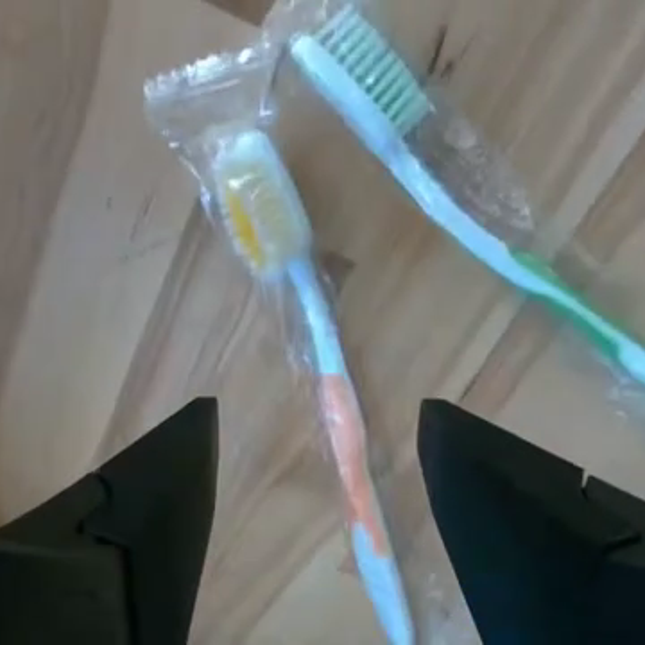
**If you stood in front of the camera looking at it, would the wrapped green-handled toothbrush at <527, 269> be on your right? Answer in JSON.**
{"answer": "no"}

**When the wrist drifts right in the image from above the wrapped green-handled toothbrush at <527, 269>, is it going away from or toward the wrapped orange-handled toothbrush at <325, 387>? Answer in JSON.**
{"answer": "away from"}

